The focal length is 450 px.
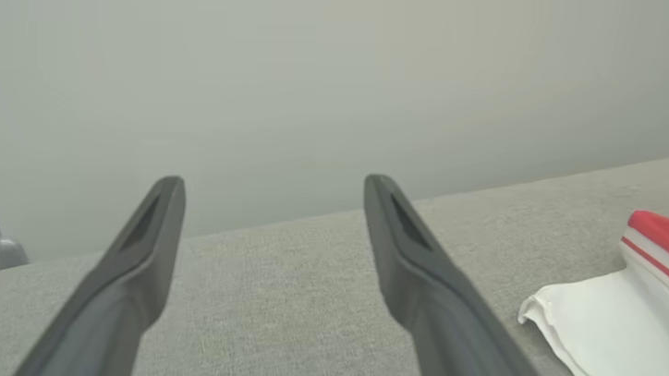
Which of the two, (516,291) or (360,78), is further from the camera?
(360,78)

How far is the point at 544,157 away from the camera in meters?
0.739

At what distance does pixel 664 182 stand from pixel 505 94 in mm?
234

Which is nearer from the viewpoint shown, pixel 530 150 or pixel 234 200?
pixel 234 200

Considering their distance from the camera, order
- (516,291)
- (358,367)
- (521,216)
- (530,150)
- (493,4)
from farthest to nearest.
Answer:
(530,150)
(493,4)
(521,216)
(516,291)
(358,367)

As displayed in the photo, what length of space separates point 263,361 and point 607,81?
65.5 centimetres

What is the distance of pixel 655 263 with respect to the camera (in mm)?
320

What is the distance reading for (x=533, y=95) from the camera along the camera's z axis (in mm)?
678

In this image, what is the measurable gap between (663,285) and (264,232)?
0.291 meters

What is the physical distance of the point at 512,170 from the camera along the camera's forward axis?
0.735 m

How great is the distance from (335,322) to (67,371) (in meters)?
0.256

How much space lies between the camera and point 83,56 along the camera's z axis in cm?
49.1

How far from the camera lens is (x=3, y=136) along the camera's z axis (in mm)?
513

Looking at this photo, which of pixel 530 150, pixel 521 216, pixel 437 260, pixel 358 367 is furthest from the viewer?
pixel 530 150

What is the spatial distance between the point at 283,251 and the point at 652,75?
63.8 cm

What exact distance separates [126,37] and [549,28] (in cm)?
54.4

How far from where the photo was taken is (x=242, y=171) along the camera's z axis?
62.2 cm

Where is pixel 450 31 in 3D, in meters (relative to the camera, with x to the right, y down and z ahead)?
(0.146, -0.201, 0.595)

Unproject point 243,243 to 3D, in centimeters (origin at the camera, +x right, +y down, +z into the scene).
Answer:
(-8.1, 4.9, 39.6)

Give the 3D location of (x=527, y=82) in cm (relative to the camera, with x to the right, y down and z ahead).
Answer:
(26.2, -14.7, 66.4)

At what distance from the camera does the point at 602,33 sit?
0.655 metres

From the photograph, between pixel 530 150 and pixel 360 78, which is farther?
pixel 530 150

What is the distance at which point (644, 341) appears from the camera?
0.297 meters
